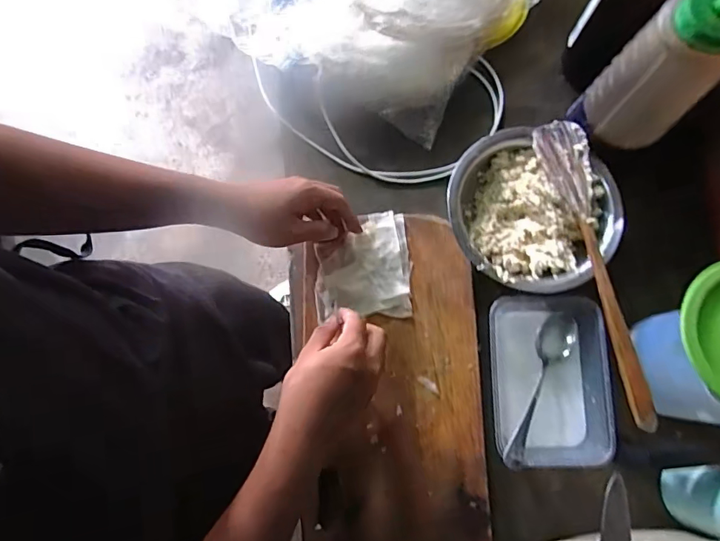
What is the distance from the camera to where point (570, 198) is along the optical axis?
513 mm

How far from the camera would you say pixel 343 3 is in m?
0.56

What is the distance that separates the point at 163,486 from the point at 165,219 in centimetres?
24.4

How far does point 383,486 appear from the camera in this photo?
49.1 cm

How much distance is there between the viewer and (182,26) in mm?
1565

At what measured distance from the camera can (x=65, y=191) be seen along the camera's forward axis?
16.41 inches

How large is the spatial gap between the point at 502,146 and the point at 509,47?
15.7cm

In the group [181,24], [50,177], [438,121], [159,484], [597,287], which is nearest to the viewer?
[159,484]

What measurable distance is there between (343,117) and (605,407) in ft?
1.45

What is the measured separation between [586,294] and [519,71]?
308 millimetres

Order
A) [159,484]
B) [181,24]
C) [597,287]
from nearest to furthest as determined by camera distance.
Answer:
[159,484] → [597,287] → [181,24]

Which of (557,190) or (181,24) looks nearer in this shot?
(557,190)

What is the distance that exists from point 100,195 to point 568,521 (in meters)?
0.56

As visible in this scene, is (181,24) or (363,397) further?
(181,24)

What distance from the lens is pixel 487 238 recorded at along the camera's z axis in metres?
0.54

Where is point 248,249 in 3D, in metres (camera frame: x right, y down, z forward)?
(-0.326, -0.061, 1.375)

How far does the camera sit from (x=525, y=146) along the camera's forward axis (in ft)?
1.83

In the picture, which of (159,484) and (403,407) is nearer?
(159,484)

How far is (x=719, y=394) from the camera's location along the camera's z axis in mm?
378

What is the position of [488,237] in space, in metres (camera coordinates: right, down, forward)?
(0.146, -0.038, 0.536)

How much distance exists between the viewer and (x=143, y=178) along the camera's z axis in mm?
434

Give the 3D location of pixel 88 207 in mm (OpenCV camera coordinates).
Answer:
(-247, -58, 429)
